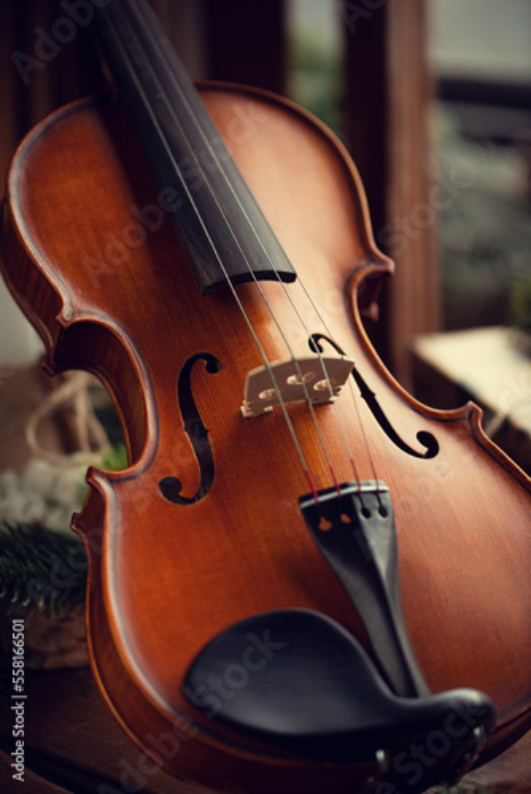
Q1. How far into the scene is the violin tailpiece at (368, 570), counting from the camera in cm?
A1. I'd estimate 37.4 cm.

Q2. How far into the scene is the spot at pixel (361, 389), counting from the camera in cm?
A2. I'd estimate 46.4 cm.

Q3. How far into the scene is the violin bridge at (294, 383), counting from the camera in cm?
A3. I'd estimate 43.0 cm.

